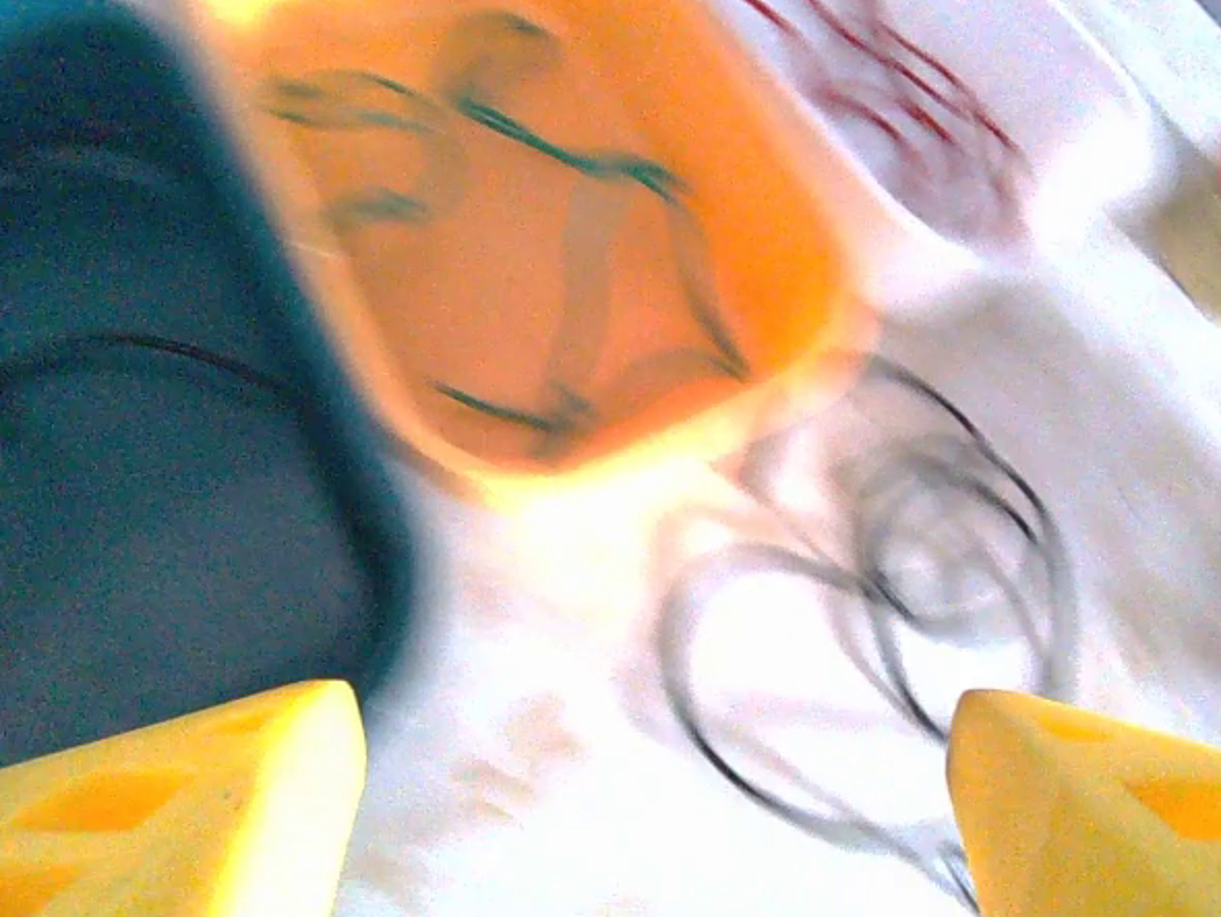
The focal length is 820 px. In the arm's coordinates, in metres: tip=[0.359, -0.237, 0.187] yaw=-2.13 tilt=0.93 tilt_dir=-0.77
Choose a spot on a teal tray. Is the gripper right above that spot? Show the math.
Teal tray: at (203, 537)
Spot straight below the gripper: (495, 783)
Offset right in the image: about -0.094 m
Offset up in the image: about 0.066 m
Image right, in the arm's axes = (cos(yaw), sin(yaw)) = (cos(-2.13), sin(-2.13)) = (-0.531, -0.848)
Image up, in the arm's axes = (-sin(yaw), cos(yaw)) = (0.848, -0.531)
Move = offset right * image right + offset up * image up = -0.094 * (-0.531, -0.848) + 0.066 * (0.848, -0.531) = (0.106, 0.045) m
Goal = tip + move = (0.359, -0.237) + (0.106, 0.045) = (0.465, -0.192) m
Distance to move = sqrt(0.106^2 + 0.045^2) = 0.115 m
Lined up (within 0.02 m)? 0.115 >= 0.02, so no
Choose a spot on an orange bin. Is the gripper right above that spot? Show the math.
Orange bin: at (553, 208)
Spot straight below the gripper: (495, 783)
Offset right in the image: about 0.003 m
Offset up in the image: about 0.211 m
Image right, in the arm's axes = (cos(yaw), sin(yaw)) = (cos(-2.13), sin(-2.13)) = (-0.531, -0.848)
Image up, in the arm's axes = (-sin(yaw), cos(yaw)) = (0.848, -0.531)
Move = offset right * image right + offset up * image up = 0.003 * (-0.531, -0.848) + 0.211 * (0.848, -0.531) = (0.177, -0.115) m
Goal = tip + move = (0.359, -0.237) + (0.177, -0.115) = (0.536, -0.352) m
Distance to move = sqrt(0.177^2 + (-0.115)^2) = 0.211 m
Lined up (within 0.02 m)? 0.211 >= 0.02, so no
